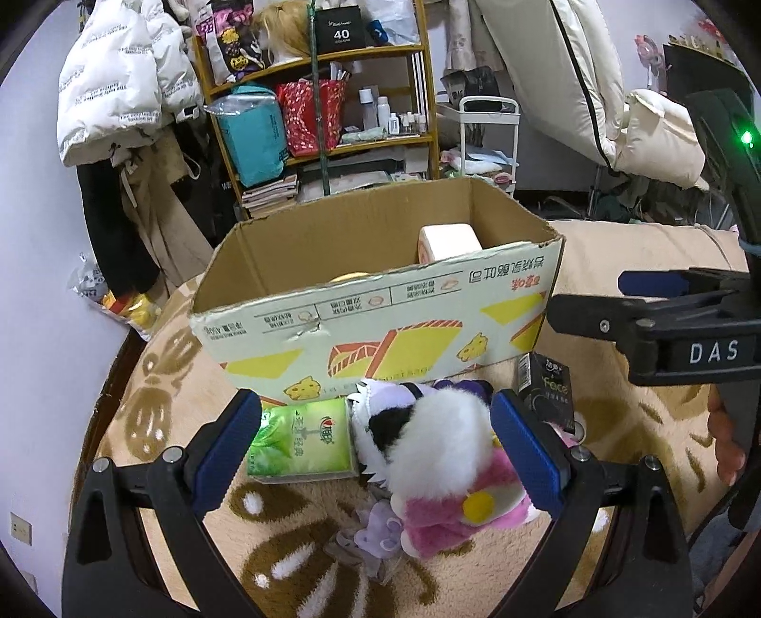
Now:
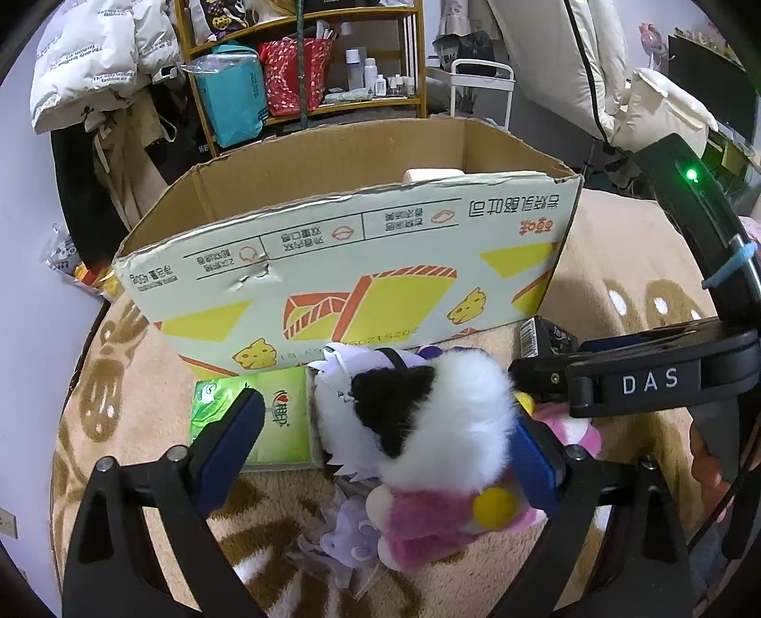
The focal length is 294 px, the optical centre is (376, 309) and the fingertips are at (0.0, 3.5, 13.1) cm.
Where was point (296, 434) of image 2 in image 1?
[339, 449]
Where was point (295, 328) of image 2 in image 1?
[337, 368]
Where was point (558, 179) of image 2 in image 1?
[542, 243]
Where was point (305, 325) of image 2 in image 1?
[345, 366]
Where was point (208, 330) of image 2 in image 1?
[265, 370]
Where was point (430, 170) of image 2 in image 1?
[443, 226]
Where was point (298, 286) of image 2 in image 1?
[342, 338]
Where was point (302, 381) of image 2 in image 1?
[342, 409]
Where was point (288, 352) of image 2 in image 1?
[330, 387]
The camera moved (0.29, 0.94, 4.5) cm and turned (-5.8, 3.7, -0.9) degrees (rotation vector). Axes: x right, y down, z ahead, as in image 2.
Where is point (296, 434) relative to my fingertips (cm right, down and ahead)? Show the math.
In image 1: (339, 449)
Lens distortion: too large to triangulate
Depth ~ 12.7 cm
Right of the camera ~ -3.8 cm
Down from the camera ~ 5.9 cm
From the fingertips = (right, down, depth) - fingertips = (-3.8, 5.9, 12.7) - (0.0, 3.5, 13.1) = (-3.8, 2.4, -0.4) cm
Is that point where the fingertips would close? no
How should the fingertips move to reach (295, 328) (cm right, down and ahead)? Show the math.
In image 1: (337, 368)
Lens distortion: small
Without the rotation = (337, 368) rotated by (5.8, -3.7, 0.9) degrees = (318, 337)
Disparity in x = 318 - 295 = 23 px
Pixels from centre = 318 - 376 = -58 px
Depth = (focal length * move right - pixels from centre * move ahead) / disparity = (294 * 0.29 - (-58) * 4.5) / 23 = (85.26 - (-261)) / 23 = 346.26 / 23 = 15.1 cm
Right of the camera ~ -4.3 cm
Down from the camera ~ 1.0 cm
From the fingertips = (right, down, depth) - fingertips = (-4.3, 1.0, 15.1) - (0.0, 3.5, 13.1) = (-4.3, -2.5, 2.0) cm
Is that point where the fingertips would close? no
